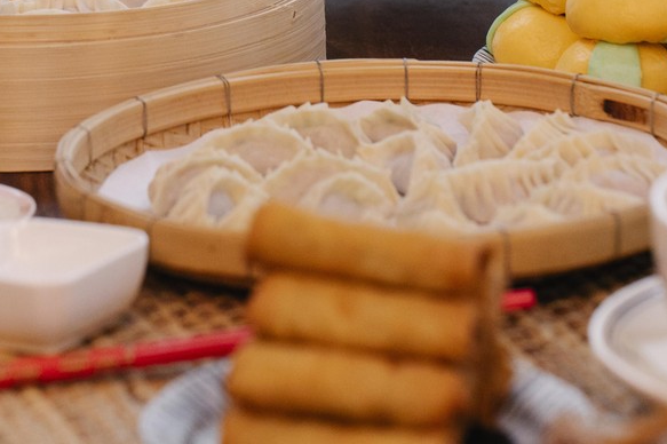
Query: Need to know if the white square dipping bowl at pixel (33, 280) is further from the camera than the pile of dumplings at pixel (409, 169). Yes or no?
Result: no
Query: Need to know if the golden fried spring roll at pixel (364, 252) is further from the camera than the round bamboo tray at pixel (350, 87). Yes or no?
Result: no
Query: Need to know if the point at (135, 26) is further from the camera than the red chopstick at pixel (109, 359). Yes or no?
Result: yes
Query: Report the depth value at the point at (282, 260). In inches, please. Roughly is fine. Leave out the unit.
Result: 29
